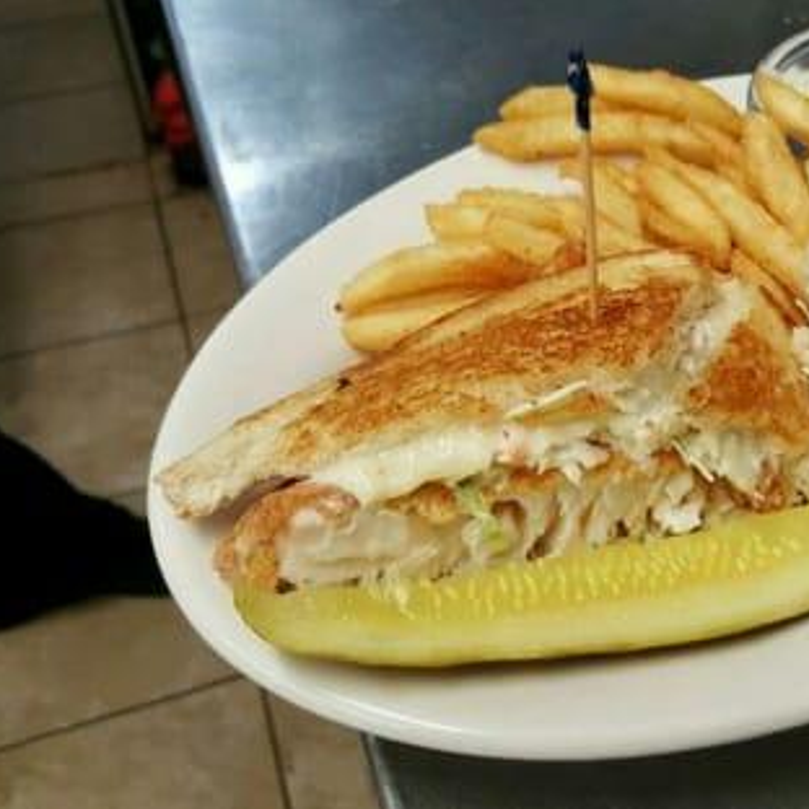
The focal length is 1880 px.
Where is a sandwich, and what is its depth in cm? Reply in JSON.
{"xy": [522, 434], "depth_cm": 44.6}
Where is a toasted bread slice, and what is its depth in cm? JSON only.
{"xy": [527, 366], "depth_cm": 45.4}
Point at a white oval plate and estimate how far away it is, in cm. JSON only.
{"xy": [748, 667], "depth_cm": 41.9}
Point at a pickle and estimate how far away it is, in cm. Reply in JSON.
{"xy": [592, 595], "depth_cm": 42.4}
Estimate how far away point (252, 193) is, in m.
0.634
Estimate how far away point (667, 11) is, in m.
0.751
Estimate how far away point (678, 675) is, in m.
0.419
